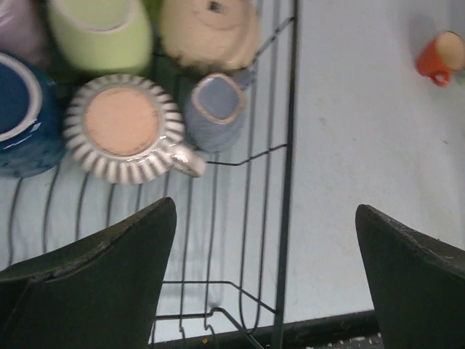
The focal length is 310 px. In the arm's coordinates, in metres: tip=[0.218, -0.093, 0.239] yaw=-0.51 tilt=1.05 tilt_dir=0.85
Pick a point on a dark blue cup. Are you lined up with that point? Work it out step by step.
Dark blue cup: pixel (10, 114)
Where the gripper would land if lowered vertically: (197, 215)
Error right in the picture ≈ -0.149 m
Error up in the picture ≈ 0.071 m
Picture right, in the arm's axes = (cos(yaw), sin(yaw)) = (cos(-0.51), sin(-0.51)) = (0.873, -0.488)
Picture up, in the arm's axes = (-sin(yaw), cos(yaw)) = (0.488, 0.873)
Move = error right × picture right + error up × picture up = -0.149 × (0.873, -0.488) + 0.071 × (0.488, 0.873) = (-0.095, 0.135) m
New position = tip + move = (0.218, -0.093) + (-0.095, 0.135) = (0.123, 0.042) m
Distance to move = √((-0.095)² + 0.135²) = 0.165 m
Lined up (within 0.02 m)? 0.165 ≥ 0.02, so no
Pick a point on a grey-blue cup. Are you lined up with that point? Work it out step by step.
Grey-blue cup: pixel (215, 114)
Where the gripper would land if lowered vertically: (197, 215)
Error right in the picture ≈ -0.001 m
Error up in the picture ≈ 0.086 m
Picture right, in the arm's axes = (cos(yaw), sin(yaw)) = (cos(-0.51), sin(-0.51)) = (0.873, -0.488)
Picture up, in the arm's axes = (-sin(yaw), cos(yaw)) = (0.488, 0.873)
Move = error right × picture right + error up × picture up = -0.001 × (0.873, -0.488) + 0.086 × (0.488, 0.873) = (0.041, 0.076) m
New position = tip + move = (0.218, -0.093) + (0.041, 0.076) = (0.259, -0.017) m
Distance to move = √(0.041² + 0.076²) = 0.086 m
Lined up (within 0.02 m)? 0.086 ≥ 0.02, so no
